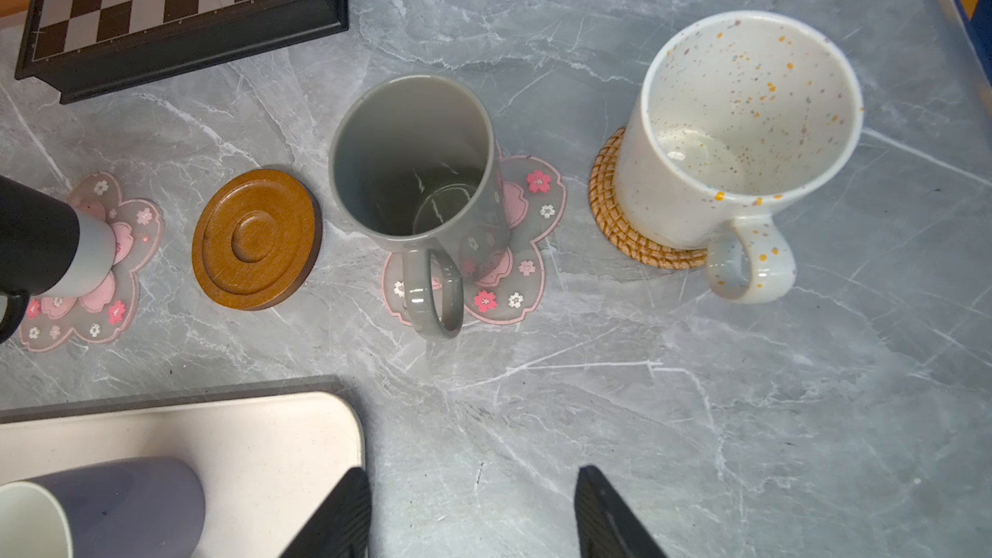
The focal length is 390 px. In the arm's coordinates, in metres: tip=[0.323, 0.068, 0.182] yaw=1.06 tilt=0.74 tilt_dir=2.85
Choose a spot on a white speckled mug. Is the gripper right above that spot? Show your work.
White speckled mug: at (745, 125)
Where the gripper would land: (518, 413)
Error right in the picture ≈ 0.145 m
Error up in the picture ≈ 0.158 m
Picture right, in the arm's axes = (cos(yaw), sin(yaw)) = (cos(1.06), sin(1.06)) = (0.489, 0.872)
Picture up, in the arm's axes = (-sin(yaw), cos(yaw)) = (-0.872, 0.489)
Move = error right × picture right + error up × picture up = 0.145 × (0.489, 0.872) + 0.158 × (-0.872, 0.489) = (-0.067, 0.204) m
Goal = tip + move = (0.323, 0.068) + (-0.067, 0.204) = (0.256, 0.272) m
Length of the move = √((-0.067)² + 0.204²) = 0.215 m
Lined up (within 0.02 m)? 0.215 ≥ 0.02, so no
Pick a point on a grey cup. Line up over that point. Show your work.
Grey cup: at (413, 166)
Where the gripper would land: (518, 413)
Error right in the picture ≈ -0.056 m
Error up in the picture ≈ 0.144 m
Picture right, in the arm's axes = (cos(yaw), sin(yaw)) = (cos(1.06), sin(1.06)) = (0.489, 0.872)
Picture up, in the arm's axes = (-sin(yaw), cos(yaw)) = (-0.872, 0.489)
Move = error right × picture right + error up × picture up = -0.056 × (0.489, 0.872) + 0.144 × (-0.872, 0.489) = (-0.153, 0.022) m
Goal = tip + move = (0.323, 0.068) + (-0.153, 0.022) = (0.170, 0.090) m
Length of the move = √((-0.153)² + 0.022²) = 0.155 m
Lined up to begin with (within 0.02 m)? 0.155 ≥ 0.02, so no
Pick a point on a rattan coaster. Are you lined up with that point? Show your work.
Rattan coaster: at (648, 252)
Where the gripper would land: (518, 413)
Error right in the picture ≈ 0.090 m
Error up in the picture ≈ 0.096 m
Picture right, in the arm's axes = (cos(yaw), sin(yaw)) = (cos(1.06), sin(1.06)) = (0.489, 0.872)
Picture up, in the arm's axes = (-sin(yaw), cos(yaw)) = (-0.872, 0.489)
Move = error right × picture right + error up × picture up = 0.090 × (0.489, 0.872) + 0.096 × (-0.872, 0.489) = (-0.040, 0.125) m
Goal = tip + move = (0.323, 0.068) + (-0.040, 0.125) = (0.283, 0.193) m
Length of the move = √((-0.040)² + 0.125²) = 0.131 m
Lined up (within 0.02 m)? 0.131 ≥ 0.02, so no
